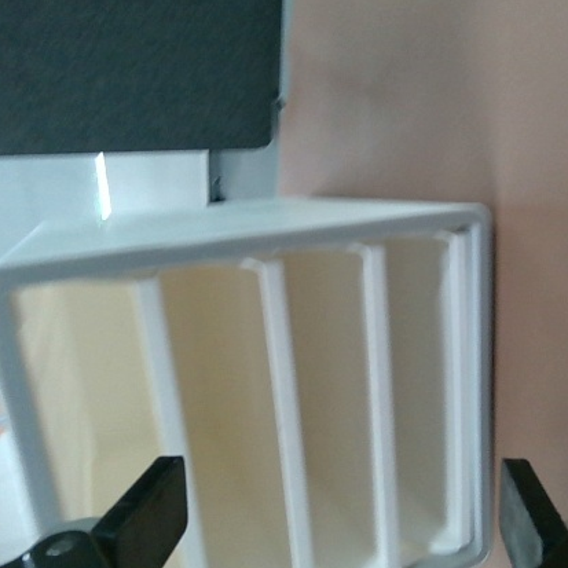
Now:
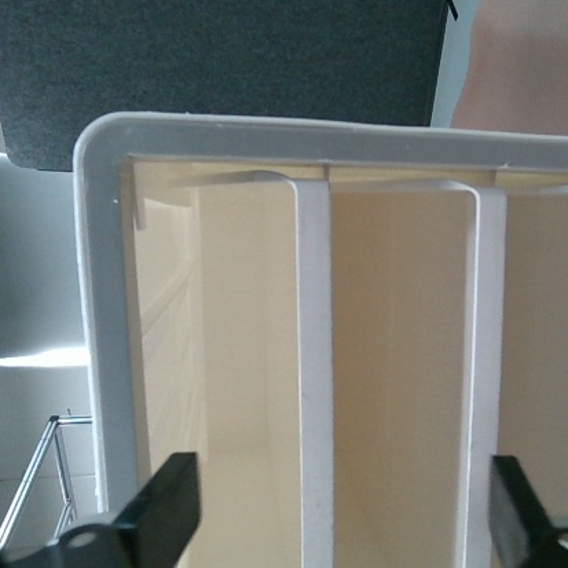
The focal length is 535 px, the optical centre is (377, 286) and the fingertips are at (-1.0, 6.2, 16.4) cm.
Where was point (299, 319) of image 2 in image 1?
[149, 369]
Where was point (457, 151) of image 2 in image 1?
[241, 247]
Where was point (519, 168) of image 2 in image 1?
[287, 249]
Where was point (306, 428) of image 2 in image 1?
[166, 434]
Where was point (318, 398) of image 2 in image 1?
[172, 414]
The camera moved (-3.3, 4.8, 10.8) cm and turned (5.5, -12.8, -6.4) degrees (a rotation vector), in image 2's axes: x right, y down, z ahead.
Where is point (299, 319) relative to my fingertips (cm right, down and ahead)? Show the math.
Same point in image 1: (149, 369)
Lens distortion: small
Without the rotation = (149, 369) rotated by (-5.5, 12.8, 6.4) degrees = (267, 397)
Disparity in y = 397 − 319 = 78 px
Pixels from centre = 397 − 286 = 111 px
Depth = (focal length × move down − pixels from centre × move ahead) ÷ disparity = (535 × 4.8 − 111 × 10.8) ÷ 78 = (2568 − 1198.8) ÷ 78 = 1369.2 ÷ 78 = 17.6 cm
Right of the camera = (x − centre x) × depth ÷ focal length = (299 − 377) × 17.6 ÷ 535 = -2.6 cm
Down from the camera = (y − centre y) × depth ÷ focal length = (319 − 286) × 17.6 ÷ 535 = 1.1 cm
Offset = (right, down, depth) − fingertips = (-2.6, 1.1, 17.6) − (-1.0, 6.2, 16.4) = (-1.6, -5.1, 1.2) cm
Would closing now pinch that exact spot? no
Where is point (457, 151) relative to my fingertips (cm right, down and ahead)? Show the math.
Same point in image 1: (241, 247)
Lens distortion: small
Without the rotation = (241, 247) rotated by (-5.5, 12.8, 6.4) degrees = (366, 291)
Disparity in y = 291 − 151 = 140 px
Pixels from centre = 291 − 286 = 5 px
Depth = (focal length × move down − pixels from centre × move ahead) ÷ disparity = (535 × 4.8 − 5 × 10.8) ÷ 140 = (2568 − 54) ÷ 140 = 2514 ÷ 140 = 18.0 cm
Right of the camera = (x − centre x) × depth ÷ focal length = (457 − 377) × 18.0 ÷ 535 = 2.7 cm
Down from the camera = (y − centre y) × depth ÷ focal length = (151 − 286) × 18.0 ÷ 535 = -4.5 cm
Offset = (right, down, depth) − fingertips = (2.7, -4.5, 18.0) − (-1.0, 6.2, 16.4) = (3.7, -10.7, 1.6) cm
Would closing now pinch that exact spot? no
